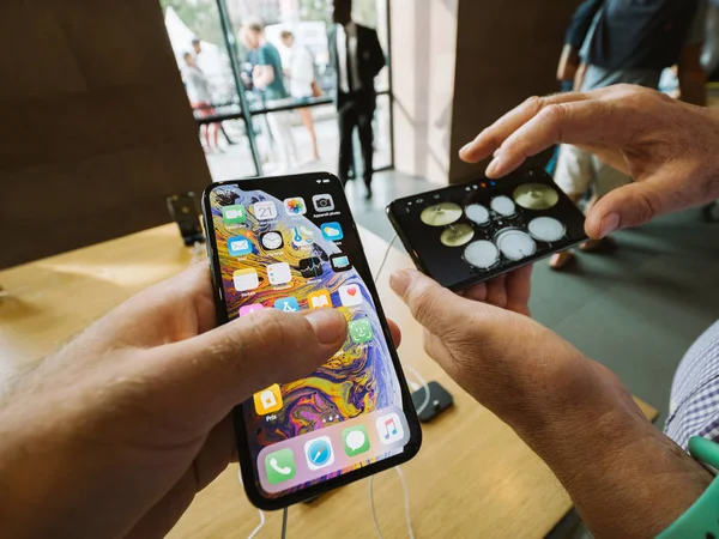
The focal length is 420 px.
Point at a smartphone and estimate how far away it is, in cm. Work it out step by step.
Position in the image: (298, 278)
Edges: (272, 177), (342, 484)
Span in the image = √((342 − 272)² + (484 − 177)²) = 315 px
Real span ≈ 15.0 cm
Distance = focal length × real span / span in the image = 420 × 15.0 / 315 = 20.0 cm
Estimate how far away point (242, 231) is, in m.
0.217
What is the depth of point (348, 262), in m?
0.220
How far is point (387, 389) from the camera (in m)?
0.192
